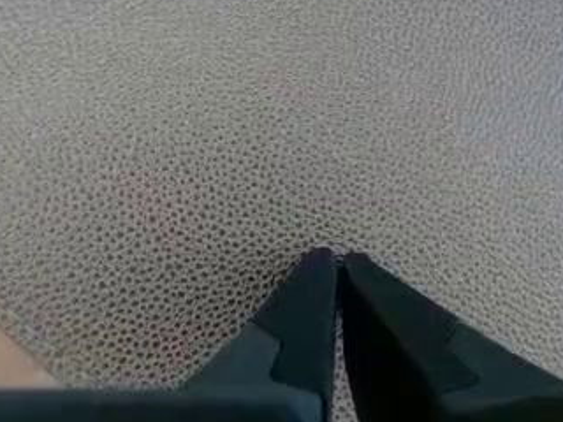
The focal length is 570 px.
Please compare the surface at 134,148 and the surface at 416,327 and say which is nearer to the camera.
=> surface at 416,327
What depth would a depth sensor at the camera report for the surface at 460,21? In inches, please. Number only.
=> 4.6
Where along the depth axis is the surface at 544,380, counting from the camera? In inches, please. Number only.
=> 2.4
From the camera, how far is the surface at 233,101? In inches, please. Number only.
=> 4.2
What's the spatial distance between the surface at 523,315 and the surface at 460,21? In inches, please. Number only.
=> 2.5
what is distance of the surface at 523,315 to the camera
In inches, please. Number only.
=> 4.7
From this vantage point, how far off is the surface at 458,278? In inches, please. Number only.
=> 4.6
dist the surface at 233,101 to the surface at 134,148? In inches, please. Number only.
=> 0.8
